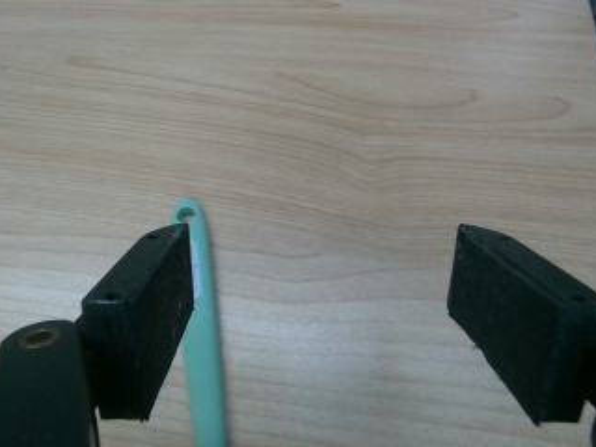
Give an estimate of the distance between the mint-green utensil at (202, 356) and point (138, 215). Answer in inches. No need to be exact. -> 3 inches
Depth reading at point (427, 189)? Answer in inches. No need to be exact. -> 7 inches
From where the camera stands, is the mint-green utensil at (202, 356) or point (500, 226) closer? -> the mint-green utensil at (202, 356)
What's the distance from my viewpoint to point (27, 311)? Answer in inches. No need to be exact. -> 6 inches
